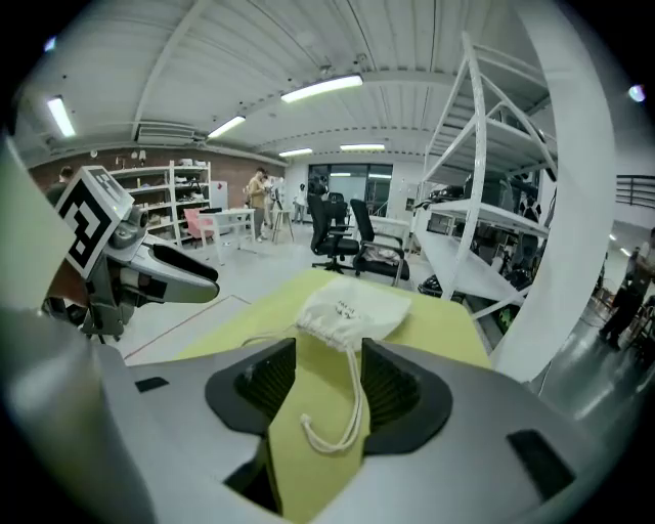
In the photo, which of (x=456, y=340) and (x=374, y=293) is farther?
(x=374, y=293)

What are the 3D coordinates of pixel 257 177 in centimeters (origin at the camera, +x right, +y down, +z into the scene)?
(-154.9, -188.4, 295.2)

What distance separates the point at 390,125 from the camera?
8.854 feet

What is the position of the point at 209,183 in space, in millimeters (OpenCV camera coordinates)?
(-3019, -2035, 3096)

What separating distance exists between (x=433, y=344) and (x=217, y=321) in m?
1.48

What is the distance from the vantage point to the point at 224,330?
29.8 centimetres

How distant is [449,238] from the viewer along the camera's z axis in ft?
6.07

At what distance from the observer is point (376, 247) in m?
1.18

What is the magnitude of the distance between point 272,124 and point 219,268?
3.62 meters

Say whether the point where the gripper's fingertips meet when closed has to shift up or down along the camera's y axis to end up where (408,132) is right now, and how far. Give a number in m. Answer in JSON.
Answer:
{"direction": "up", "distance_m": 3.158}

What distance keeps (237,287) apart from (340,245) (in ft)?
4.20

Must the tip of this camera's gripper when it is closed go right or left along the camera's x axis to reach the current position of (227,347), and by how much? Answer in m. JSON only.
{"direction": "left", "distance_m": 0.197}

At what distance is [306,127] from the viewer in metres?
3.19

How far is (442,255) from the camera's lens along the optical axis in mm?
1160

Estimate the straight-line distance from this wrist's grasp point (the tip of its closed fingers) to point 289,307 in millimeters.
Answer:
319

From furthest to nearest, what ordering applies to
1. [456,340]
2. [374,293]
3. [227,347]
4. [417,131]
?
1. [417,131]
2. [374,293]
3. [456,340]
4. [227,347]

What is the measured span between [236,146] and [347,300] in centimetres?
594.7

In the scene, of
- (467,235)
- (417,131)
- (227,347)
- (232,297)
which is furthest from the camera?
(417,131)

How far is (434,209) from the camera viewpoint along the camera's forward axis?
1151mm

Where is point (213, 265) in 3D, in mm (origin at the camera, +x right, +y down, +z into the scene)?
(-1787, 26, 2086)

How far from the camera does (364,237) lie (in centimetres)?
129.4

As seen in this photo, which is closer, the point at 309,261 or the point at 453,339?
the point at 453,339

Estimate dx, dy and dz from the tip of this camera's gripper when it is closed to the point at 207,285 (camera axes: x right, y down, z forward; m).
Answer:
(-0.120, -0.031, 0.031)

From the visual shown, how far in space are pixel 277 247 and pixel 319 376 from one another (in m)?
3.13

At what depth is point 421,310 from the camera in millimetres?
410

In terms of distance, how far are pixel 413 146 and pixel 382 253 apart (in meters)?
4.38

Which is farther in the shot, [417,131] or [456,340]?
[417,131]
